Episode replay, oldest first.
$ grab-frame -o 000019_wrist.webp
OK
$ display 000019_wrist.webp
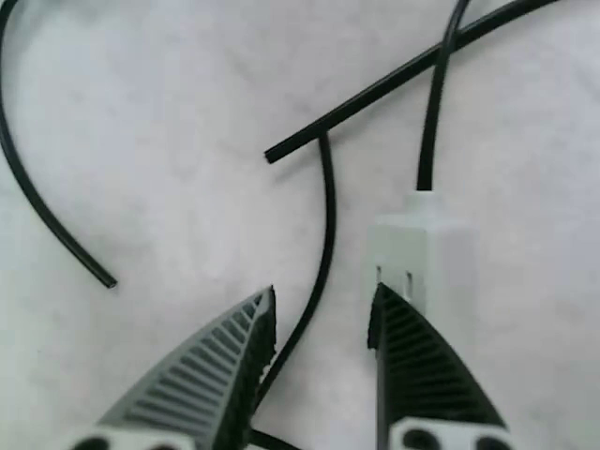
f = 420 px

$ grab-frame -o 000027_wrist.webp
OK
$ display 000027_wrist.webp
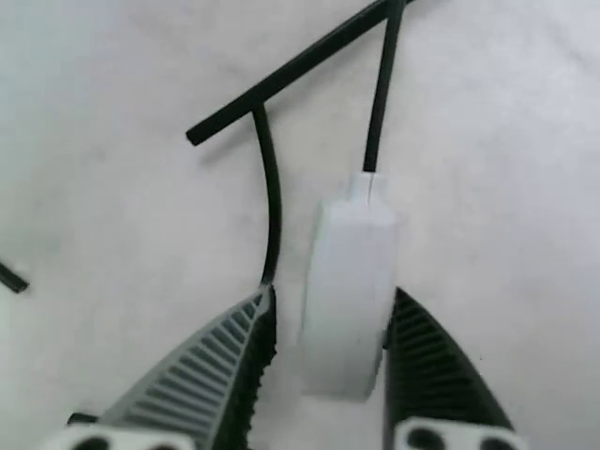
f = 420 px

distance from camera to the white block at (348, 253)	103 millimeters.
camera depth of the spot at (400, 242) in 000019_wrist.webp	132 millimeters.
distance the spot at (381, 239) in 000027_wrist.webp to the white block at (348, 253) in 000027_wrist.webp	9 millimeters.
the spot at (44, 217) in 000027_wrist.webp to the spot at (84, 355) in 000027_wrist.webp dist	49 millimeters.
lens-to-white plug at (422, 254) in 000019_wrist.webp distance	125 millimeters.
